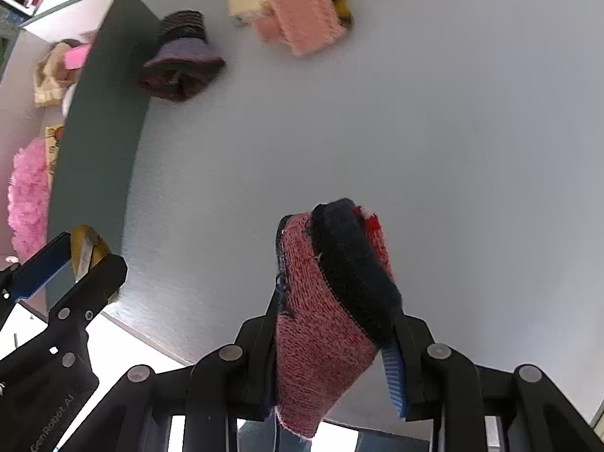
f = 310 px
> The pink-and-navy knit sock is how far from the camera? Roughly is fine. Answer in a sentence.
The depth is 3 inches.
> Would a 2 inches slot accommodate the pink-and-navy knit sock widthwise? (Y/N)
Y.
